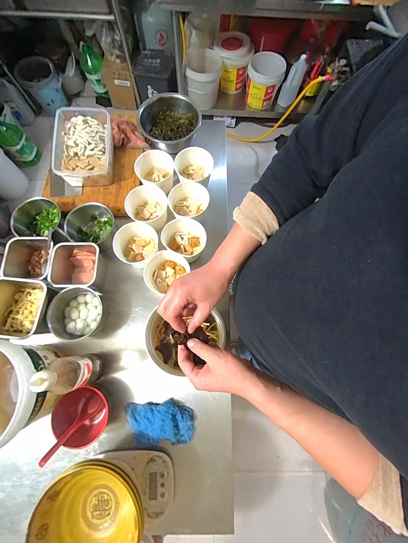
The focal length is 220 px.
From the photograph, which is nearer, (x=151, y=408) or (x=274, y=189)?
(x=274, y=189)

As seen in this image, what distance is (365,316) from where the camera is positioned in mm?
191

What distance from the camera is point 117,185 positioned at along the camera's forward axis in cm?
72.8

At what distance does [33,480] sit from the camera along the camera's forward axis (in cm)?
52.9

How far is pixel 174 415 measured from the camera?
0.540m

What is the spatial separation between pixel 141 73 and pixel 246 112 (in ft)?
2.662

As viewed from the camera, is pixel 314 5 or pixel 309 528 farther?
pixel 309 528

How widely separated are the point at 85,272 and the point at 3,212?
1.413 metres

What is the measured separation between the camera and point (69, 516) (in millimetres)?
441

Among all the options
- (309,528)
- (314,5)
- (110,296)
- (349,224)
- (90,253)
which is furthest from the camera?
(309,528)

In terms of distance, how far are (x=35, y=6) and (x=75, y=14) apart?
0.203m

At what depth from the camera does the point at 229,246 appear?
381mm

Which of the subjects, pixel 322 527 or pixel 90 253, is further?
pixel 322 527

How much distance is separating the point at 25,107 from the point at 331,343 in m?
2.422

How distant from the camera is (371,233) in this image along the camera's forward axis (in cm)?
19.0

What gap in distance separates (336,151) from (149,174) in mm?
595

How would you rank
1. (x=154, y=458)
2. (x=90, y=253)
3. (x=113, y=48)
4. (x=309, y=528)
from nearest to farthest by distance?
(x=154, y=458), (x=90, y=253), (x=309, y=528), (x=113, y=48)

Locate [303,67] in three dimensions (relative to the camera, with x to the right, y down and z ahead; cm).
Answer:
(68.8, -141.3, 154.8)

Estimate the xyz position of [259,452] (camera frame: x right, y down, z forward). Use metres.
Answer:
(0.309, 1.020, 1.258)

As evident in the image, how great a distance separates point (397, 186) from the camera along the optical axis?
16.9cm

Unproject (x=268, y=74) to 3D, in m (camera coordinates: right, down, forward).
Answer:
(0.443, -1.351, 1.534)

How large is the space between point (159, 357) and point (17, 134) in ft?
6.349

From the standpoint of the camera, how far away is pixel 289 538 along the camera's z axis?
1.275m
